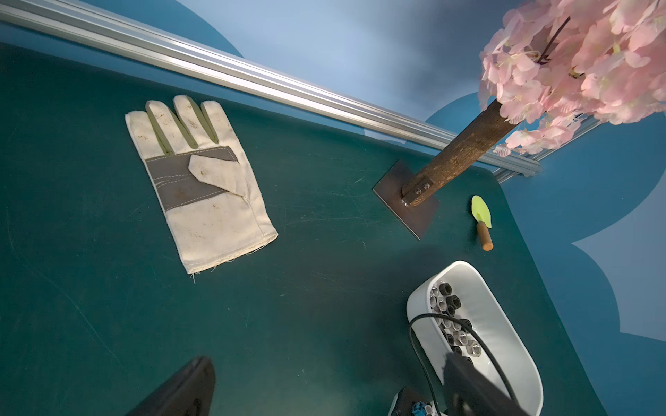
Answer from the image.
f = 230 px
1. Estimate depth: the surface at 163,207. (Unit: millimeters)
297 millimeters
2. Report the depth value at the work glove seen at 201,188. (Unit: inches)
12.9 inches
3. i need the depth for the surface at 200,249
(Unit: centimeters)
29.7 centimeters
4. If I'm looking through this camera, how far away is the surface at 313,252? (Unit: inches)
14.3 inches
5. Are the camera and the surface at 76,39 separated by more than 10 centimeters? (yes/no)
yes
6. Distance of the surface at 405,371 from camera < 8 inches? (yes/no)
no
